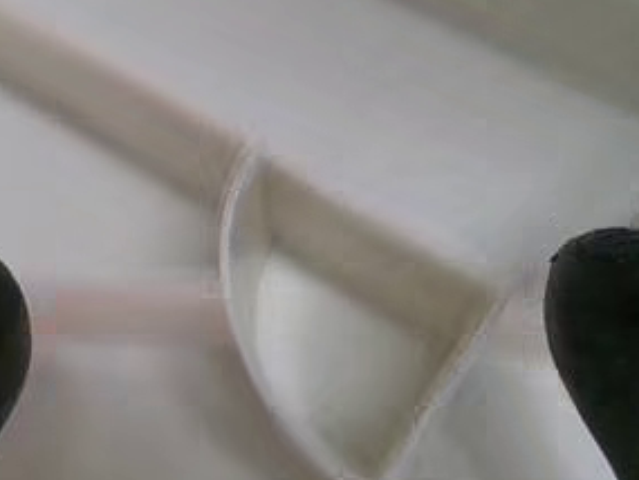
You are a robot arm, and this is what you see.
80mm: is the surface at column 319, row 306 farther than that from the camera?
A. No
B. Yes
B. Yes
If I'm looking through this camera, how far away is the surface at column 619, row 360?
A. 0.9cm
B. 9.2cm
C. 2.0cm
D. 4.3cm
B. 9.2cm
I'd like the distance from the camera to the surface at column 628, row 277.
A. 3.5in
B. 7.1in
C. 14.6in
A. 3.5in
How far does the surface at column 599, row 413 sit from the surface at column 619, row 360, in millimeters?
9mm
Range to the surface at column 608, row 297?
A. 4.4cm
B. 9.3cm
B. 9.3cm
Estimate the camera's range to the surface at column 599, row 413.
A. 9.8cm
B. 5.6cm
A. 9.8cm
